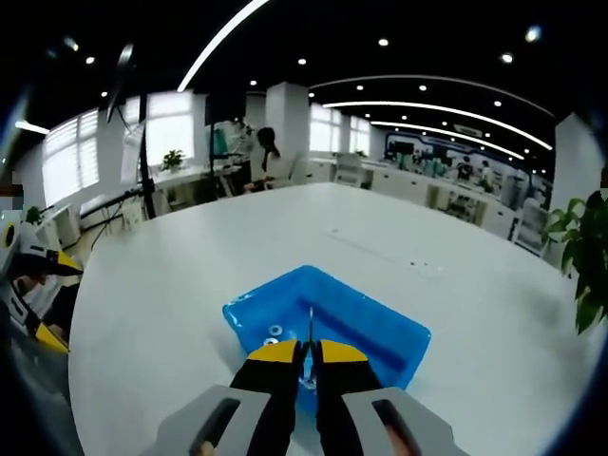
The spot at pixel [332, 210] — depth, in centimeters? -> 62.4
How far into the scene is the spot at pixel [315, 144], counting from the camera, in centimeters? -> 501.0
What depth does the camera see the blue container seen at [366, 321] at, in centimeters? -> 19.9
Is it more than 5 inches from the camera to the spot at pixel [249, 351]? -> yes
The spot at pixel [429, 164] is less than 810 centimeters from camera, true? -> yes
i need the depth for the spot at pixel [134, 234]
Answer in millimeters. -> 430
